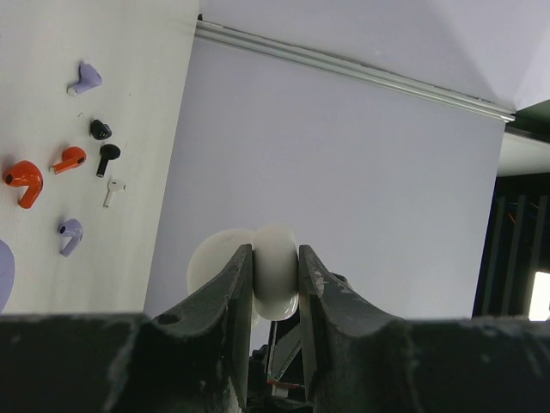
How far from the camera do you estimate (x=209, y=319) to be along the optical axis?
7.1cm

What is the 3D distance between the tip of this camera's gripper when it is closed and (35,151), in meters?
0.163

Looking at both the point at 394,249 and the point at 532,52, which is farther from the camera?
the point at 394,249

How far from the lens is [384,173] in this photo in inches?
36.22

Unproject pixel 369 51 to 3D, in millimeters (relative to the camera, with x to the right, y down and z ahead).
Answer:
(222, -382, 824)

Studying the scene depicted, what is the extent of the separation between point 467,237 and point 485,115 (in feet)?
1.194

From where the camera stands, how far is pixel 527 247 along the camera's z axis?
2.044 meters

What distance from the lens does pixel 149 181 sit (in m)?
0.557

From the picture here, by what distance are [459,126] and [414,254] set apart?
0.391 meters

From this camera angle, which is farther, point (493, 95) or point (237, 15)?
point (493, 95)

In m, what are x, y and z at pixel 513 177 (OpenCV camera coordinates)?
(1.533, -0.184, 2.179)

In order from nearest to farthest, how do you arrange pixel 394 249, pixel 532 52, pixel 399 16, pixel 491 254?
pixel 399 16
pixel 532 52
pixel 394 249
pixel 491 254

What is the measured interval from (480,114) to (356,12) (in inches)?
20.95

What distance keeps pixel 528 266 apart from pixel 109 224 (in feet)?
7.938

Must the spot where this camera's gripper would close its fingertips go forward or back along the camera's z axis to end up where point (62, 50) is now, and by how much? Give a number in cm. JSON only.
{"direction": "forward", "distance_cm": 6.0}

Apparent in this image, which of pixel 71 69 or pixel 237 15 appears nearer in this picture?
pixel 71 69

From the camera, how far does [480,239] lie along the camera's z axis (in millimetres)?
987

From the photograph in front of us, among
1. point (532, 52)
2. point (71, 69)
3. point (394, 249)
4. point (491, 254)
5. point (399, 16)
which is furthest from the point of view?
point (491, 254)

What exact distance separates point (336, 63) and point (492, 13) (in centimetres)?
34.7

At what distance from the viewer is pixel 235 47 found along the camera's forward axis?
0.837 m

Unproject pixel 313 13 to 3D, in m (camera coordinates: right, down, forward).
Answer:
(0.071, -0.415, 0.719)

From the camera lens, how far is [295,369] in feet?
0.721

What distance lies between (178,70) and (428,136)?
688 mm

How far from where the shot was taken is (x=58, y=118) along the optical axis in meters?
0.221

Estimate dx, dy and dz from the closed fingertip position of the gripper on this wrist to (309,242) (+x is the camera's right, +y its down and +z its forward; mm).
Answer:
(80, 77, 734)

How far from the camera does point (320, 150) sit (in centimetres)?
88.3

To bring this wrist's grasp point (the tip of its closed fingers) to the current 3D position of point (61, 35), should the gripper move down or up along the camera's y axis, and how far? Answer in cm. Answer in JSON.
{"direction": "up", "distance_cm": 12.4}
